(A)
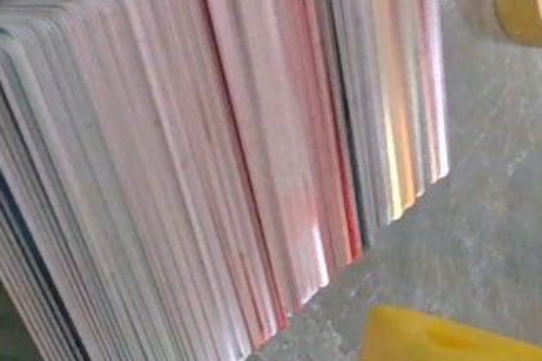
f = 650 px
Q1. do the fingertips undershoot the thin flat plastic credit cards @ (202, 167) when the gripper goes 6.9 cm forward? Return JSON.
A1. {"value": false}

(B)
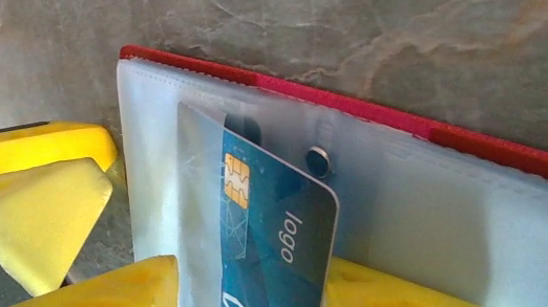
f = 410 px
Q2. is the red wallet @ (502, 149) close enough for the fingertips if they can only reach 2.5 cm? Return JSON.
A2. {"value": false}

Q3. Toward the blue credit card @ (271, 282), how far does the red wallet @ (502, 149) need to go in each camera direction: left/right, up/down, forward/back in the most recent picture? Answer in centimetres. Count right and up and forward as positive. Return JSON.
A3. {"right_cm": -3.5, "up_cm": -3.0, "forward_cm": 2.4}

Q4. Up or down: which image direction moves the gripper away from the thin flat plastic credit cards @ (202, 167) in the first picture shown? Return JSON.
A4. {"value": "down"}

